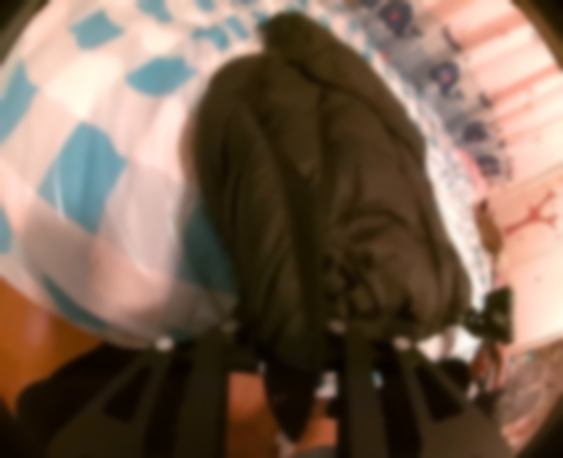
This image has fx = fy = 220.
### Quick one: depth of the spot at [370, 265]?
18.3 centimetres

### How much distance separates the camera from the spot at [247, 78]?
16.7 centimetres

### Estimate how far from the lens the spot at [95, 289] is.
9.8 centimetres

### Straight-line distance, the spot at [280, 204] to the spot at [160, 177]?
9.1 centimetres

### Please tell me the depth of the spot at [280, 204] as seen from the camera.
10.7 centimetres

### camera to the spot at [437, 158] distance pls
73.6 centimetres

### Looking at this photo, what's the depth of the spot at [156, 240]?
12.7 centimetres

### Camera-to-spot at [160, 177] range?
13.3 centimetres

